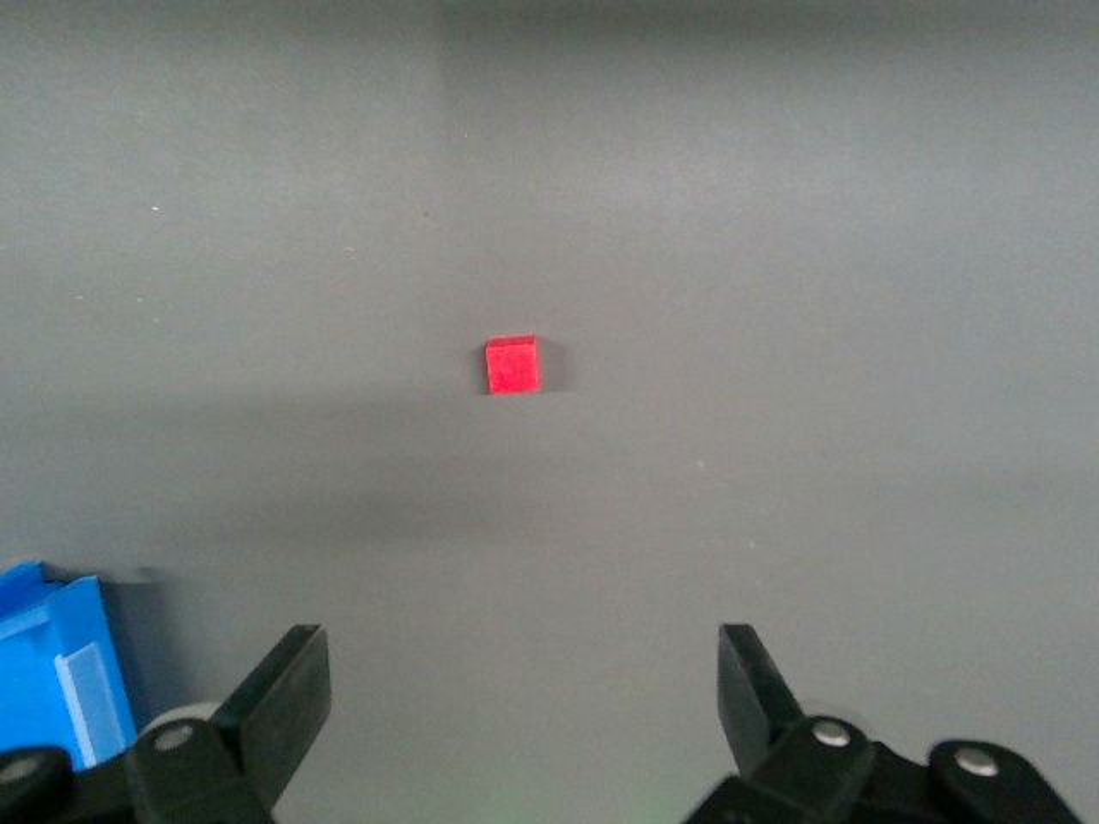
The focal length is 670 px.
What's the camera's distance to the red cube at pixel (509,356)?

Somewhere near 48.3 cm.

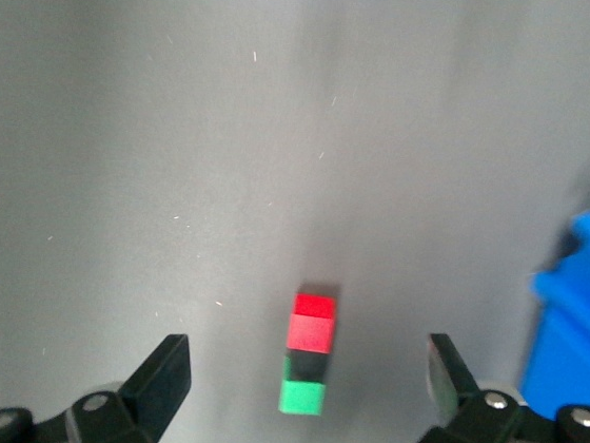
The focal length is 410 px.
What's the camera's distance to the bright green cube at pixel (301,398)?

Somewhere near 35.6 cm.

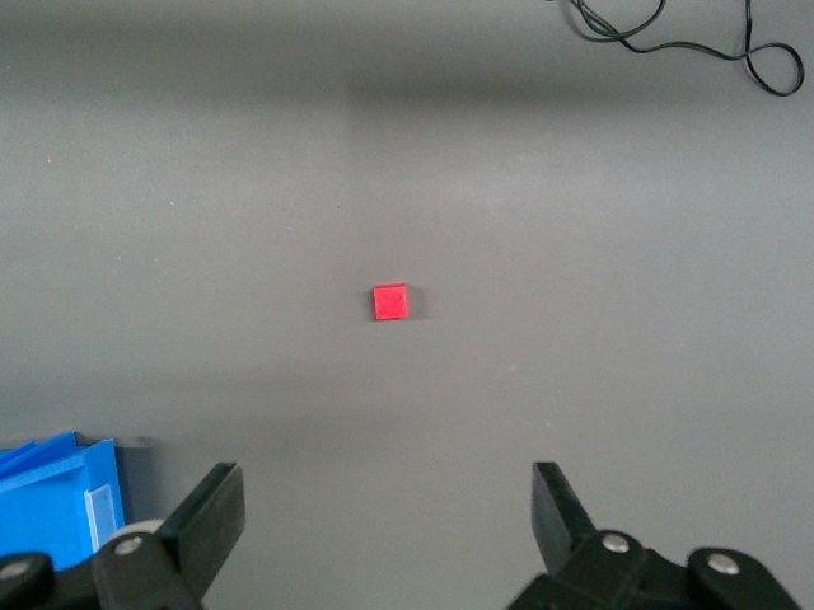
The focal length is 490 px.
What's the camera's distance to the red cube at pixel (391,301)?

Somewhere near 57.1 cm.

